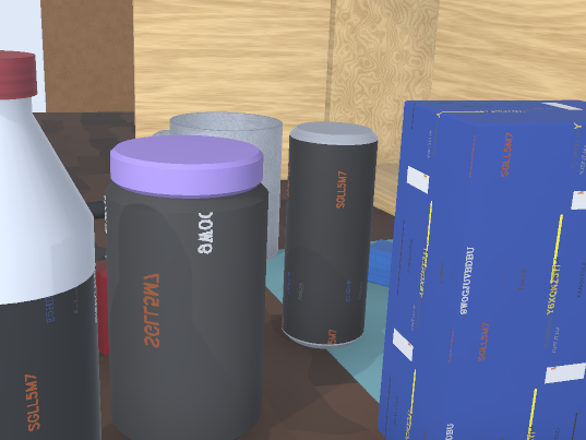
I'd like to know the distance between the jar at (186, 289) and the box at (514, 286). (Unit: inches)
=> 5.5
I'd like to know the distance between the can at (327, 233) and the bottle at (1, 301). (Unit: inches)
=> 9.4
I'd like to know the distance between the spot at (92, 210) and the spot at (126, 69). (Unit: inches)
=> 63.0
I'd like to know the distance between the spot at (108, 236) and the spot at (503, 93). (Unit: inches)
=> 14.3
I'd like to know the distance between the spot at (67, 281) and the spot at (184, 221). (Unit: inches)
=> 3.0
Please tell me the depth of the jar at (186, 289) as seen from the camera. (Unit: inches)
=> 13.5
Pick the nearer of the can at (327, 233) and the bottle at (1, 301).
=> bottle
Which is closer to where the photo was taken from, the spot at (108, 236) or the spot at (67, 281)?
=> spot at (67, 281)
